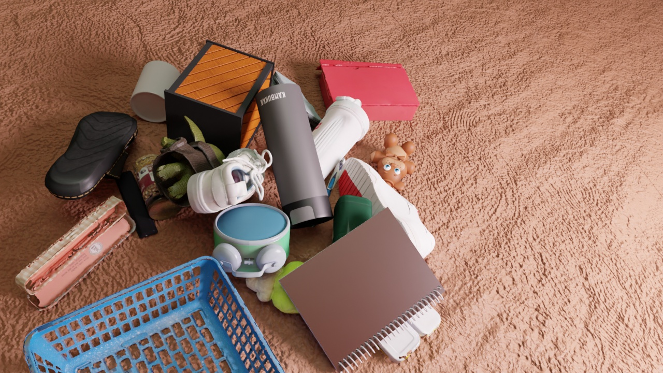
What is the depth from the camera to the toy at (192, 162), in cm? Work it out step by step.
Opposite edges: (164, 195), (214, 145)
Actual span parallel to the image plane: about 12.0 cm
Apparent span = sqrt((214 - 164)^2 + (195 - 145)^2) = 71 px
Focal length: about 480 px
Depth = focal length * actual span / apparent span = 480 * 12.0 / 71 = 81.1 cm
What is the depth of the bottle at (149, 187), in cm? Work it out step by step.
Opposite edges: (140, 157), (169, 218)
Actual span parallel to the image plane: about 11.7 cm
Apparent span = sqrt((169 - 140)^2 + (218 - 157)^2) = 68 px
Depth = focal length * actual span / apparent span = 480 * 11.7 / 68 = 82.6 cm
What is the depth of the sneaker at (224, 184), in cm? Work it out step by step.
Opposite edges: (186, 185), (272, 162)
Actual span parallel to the image plane: about 14.6 cm
Apparent span = sqrt((272 - 186)^2 + (185 - 162)^2) = 89 px
Depth = focal length * actual span / apparent span = 480 * 14.6 / 89 = 78.7 cm
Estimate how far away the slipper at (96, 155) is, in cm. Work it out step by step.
Opposite edges: (123, 113), (68, 199)
Actual span parallel to the image plane: about 17.7 cm
Apparent span = sqrt((123 - 68)^2 + (199 - 113)^2) = 102 px
Depth = focal length * actual span / apparent span = 480 * 17.7 / 102 = 83.3 cm
